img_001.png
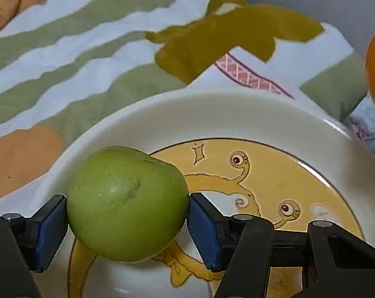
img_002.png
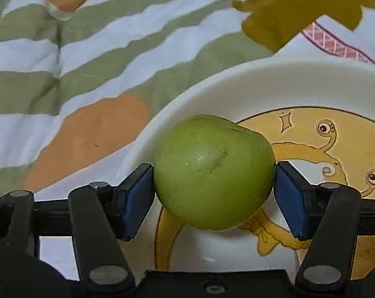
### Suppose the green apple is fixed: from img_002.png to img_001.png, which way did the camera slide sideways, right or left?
right

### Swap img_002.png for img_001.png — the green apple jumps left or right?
left

